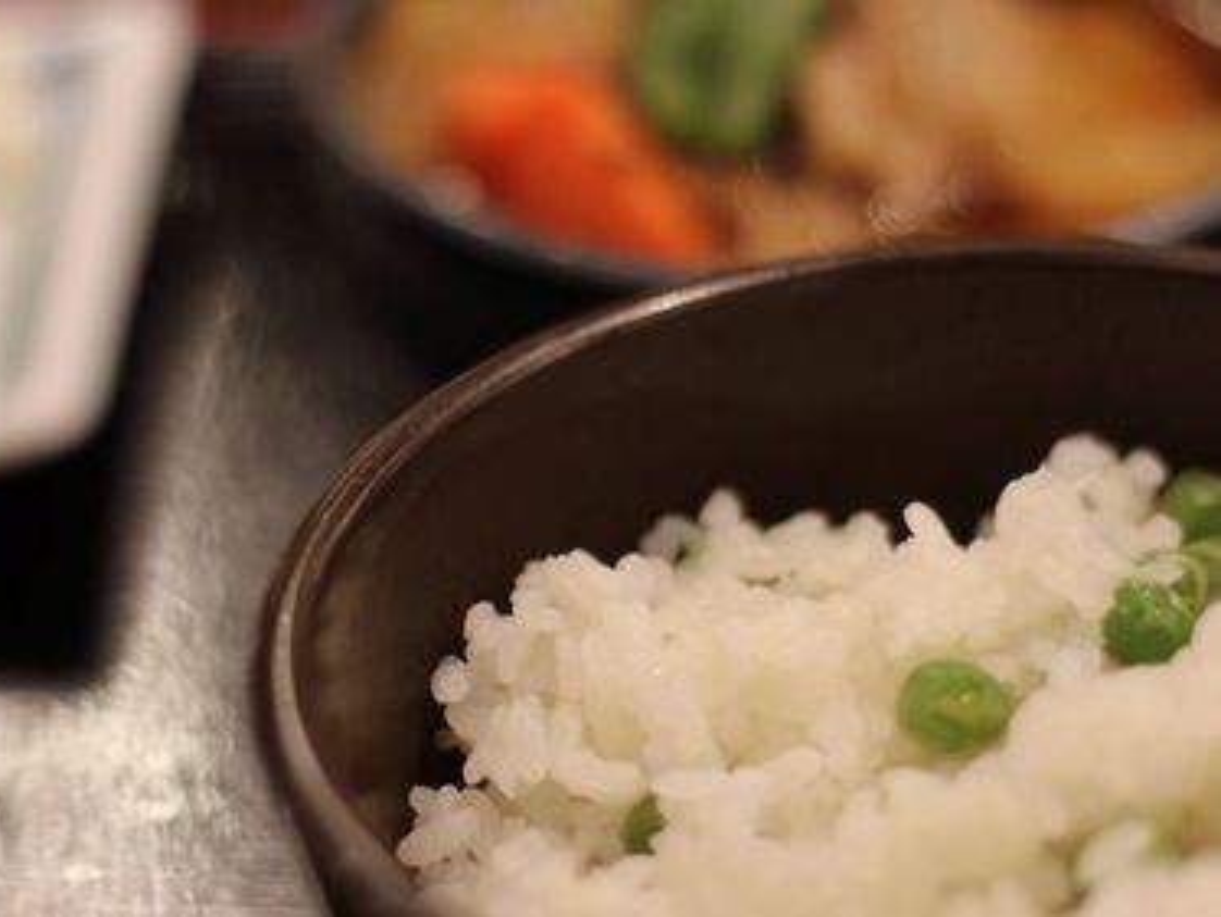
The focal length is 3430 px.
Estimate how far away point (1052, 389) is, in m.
0.278
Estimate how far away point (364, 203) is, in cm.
41.0
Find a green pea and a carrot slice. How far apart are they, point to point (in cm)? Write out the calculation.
Green pea: at (951, 706), depth ≈ 24.8 cm
Carrot slice: at (572, 161), depth ≈ 42.6 cm
Gap across the image ≈ 5.8 cm
Depth gap = 42.6 − 24.8 = 17.8 cm
Distance = √(gap across the image² + depth gap²) = √(5.8² + 17.8²) = 18.7 cm
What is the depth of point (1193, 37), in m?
0.456
